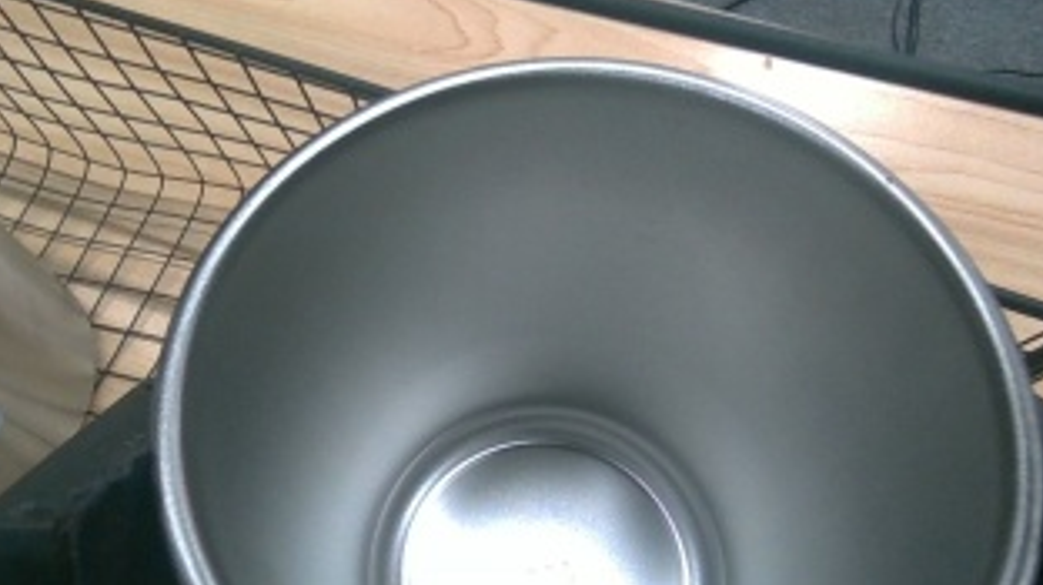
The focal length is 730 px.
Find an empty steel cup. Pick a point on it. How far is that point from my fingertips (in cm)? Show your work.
Where the fingertips would meet: at (561, 392), depth ≈ 11.2 cm
Empty steel cup: at (600, 419), depth ≈ 11.4 cm
Ahead = object depth − fingertip depth = 11.4 − 11.2 = 0.2 cm
Right of the fingertips ≈ 0.6 cm
Down from the fingertips ≈ 0.4 cm
Straight-line distance = √(ahead² + right² + down²) = √(0.2² + 0.6² + 0.4²) = 0.7 cm
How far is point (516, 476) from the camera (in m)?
0.12
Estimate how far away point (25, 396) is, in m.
0.17
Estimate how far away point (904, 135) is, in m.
0.24
